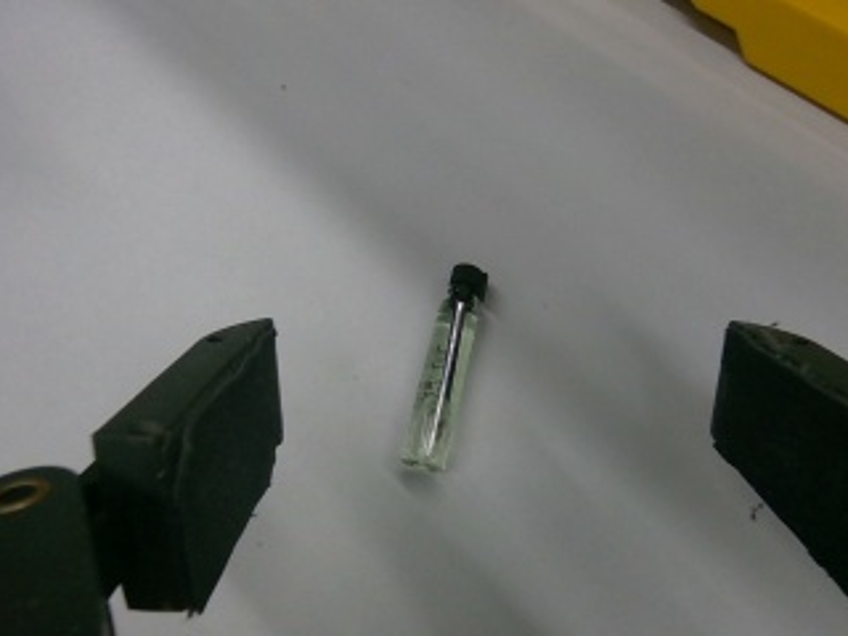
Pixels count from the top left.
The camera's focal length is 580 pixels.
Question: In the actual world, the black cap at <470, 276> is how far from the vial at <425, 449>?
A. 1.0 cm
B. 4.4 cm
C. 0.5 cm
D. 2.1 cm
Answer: B

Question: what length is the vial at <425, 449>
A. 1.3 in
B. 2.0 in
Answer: B

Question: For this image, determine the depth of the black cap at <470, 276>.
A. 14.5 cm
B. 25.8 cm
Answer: A

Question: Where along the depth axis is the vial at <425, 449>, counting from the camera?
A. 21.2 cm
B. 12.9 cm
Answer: B

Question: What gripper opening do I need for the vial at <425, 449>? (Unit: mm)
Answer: 10 mm

